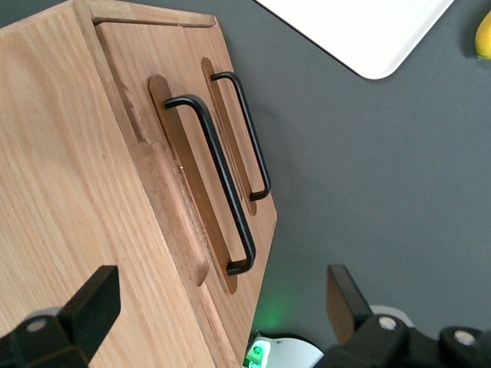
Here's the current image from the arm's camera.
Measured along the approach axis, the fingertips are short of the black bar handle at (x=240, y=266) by 15.7 cm.
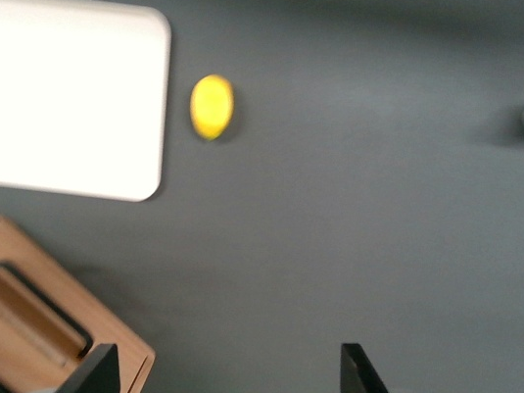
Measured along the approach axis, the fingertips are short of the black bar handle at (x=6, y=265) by 32.1 cm.
